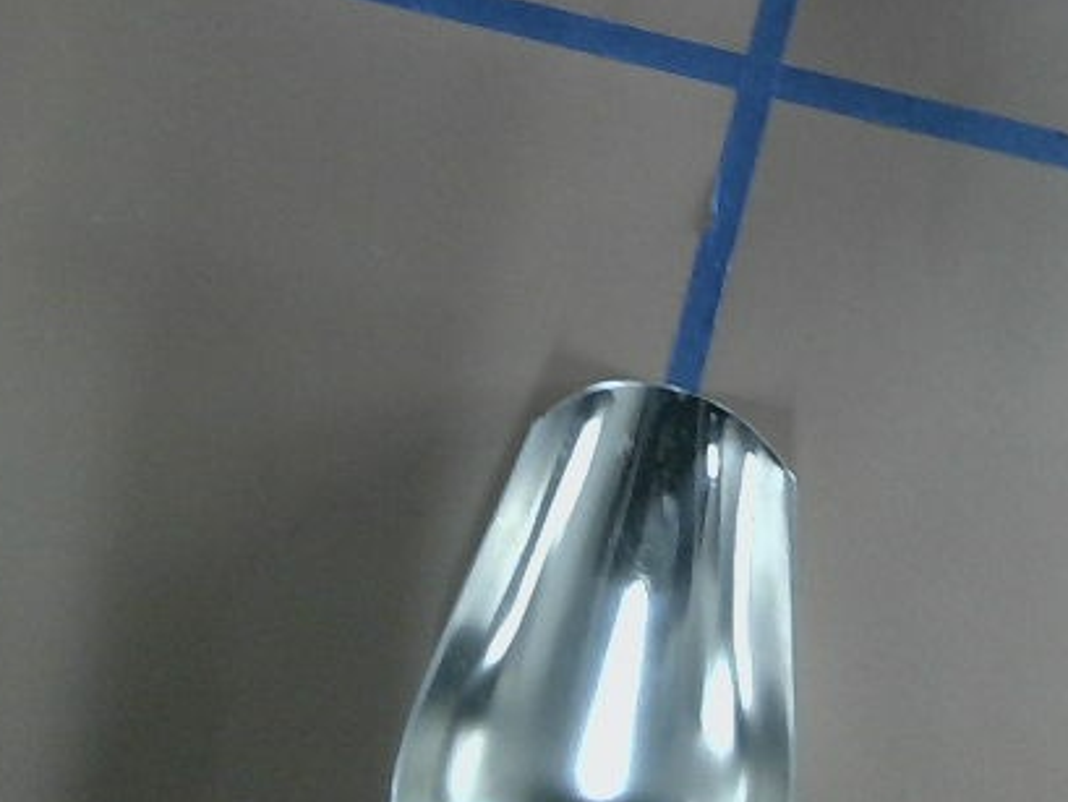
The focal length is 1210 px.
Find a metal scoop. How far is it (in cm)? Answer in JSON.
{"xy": [604, 709], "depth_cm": 30.5}
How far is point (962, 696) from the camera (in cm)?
33.5
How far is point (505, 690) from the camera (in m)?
0.306
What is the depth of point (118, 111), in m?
0.321
